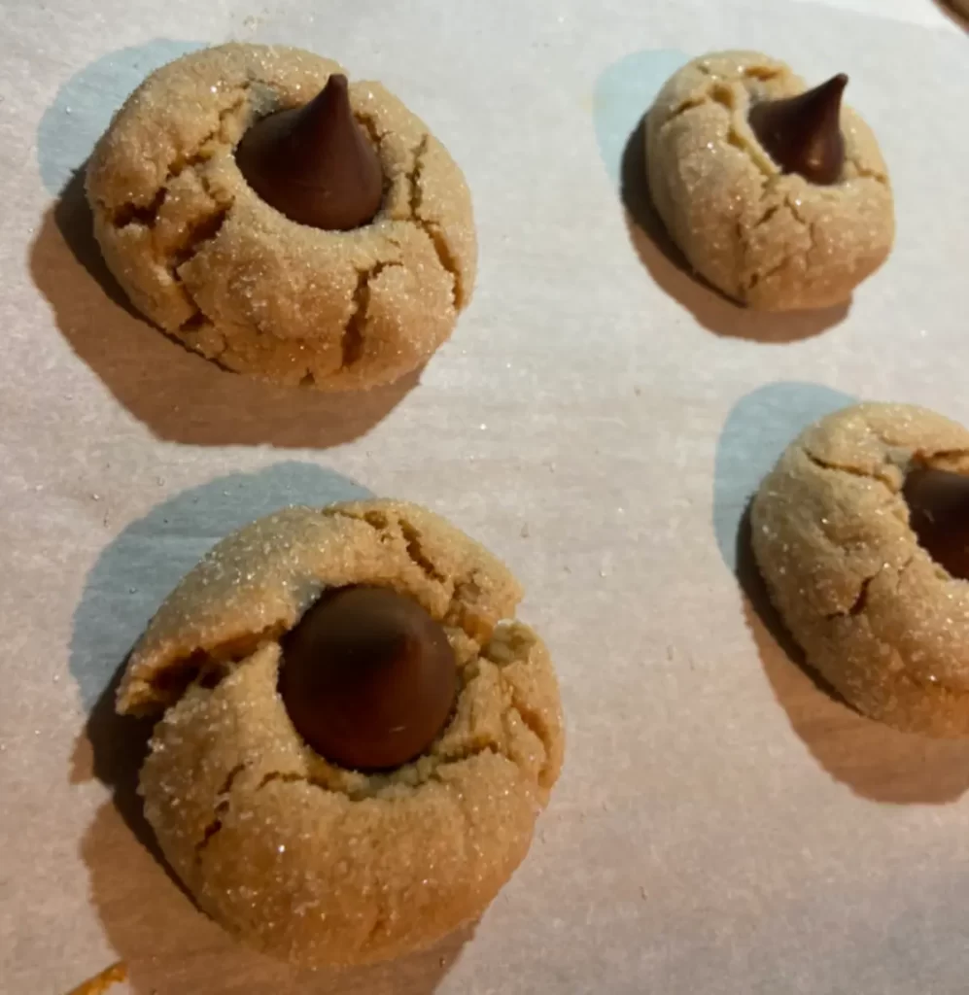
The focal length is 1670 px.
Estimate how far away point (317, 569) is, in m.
0.209
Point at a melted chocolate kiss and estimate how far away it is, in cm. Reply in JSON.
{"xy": [367, 678], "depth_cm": 19.5}
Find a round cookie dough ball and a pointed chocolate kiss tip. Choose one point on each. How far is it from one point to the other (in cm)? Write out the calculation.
Round cookie dough ball: at (304, 803), depth ≈ 19.7 cm
Pointed chocolate kiss tip: at (315, 162), depth ≈ 22.2 cm
Offset across the image ≈ 8.1 cm
Depth offset = 22.2 - 19.7 = 2.5 cm
Total distance = sqrt(offset across the image^2 + depth offset^2) = sqrt(8.1^2 + 2.5^2) = 8.5 cm
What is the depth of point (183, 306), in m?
0.226
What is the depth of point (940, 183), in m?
0.302
